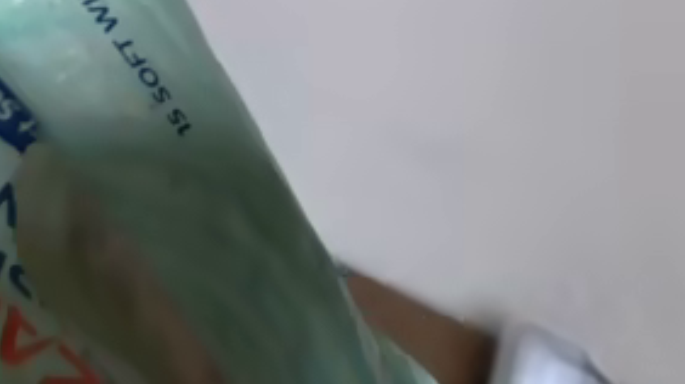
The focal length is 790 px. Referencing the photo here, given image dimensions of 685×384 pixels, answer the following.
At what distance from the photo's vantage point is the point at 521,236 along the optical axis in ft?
1.984

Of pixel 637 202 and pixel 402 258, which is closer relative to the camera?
pixel 637 202

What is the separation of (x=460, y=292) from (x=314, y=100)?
0.224 metres

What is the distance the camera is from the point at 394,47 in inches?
19.75

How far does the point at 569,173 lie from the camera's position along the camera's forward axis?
555 mm

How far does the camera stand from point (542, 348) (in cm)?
58.0

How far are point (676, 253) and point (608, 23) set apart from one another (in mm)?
213

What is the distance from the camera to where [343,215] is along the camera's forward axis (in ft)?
2.022

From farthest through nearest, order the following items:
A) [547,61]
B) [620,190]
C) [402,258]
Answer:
[402,258], [620,190], [547,61]

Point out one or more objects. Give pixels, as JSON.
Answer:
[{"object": "green wipes pack", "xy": [18, 227]}]

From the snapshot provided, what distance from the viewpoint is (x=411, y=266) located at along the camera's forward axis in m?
0.648

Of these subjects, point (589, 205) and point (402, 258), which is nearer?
point (589, 205)

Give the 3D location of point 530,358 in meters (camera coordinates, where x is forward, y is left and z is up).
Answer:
(0.572, -0.136, -0.121)

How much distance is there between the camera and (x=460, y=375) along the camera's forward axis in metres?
0.639

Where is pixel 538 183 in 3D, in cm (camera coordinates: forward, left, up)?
(56.4, -13.7, 0.5)

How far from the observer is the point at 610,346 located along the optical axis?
26.95 inches

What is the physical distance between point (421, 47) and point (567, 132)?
115mm

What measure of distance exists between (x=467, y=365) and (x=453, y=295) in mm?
60
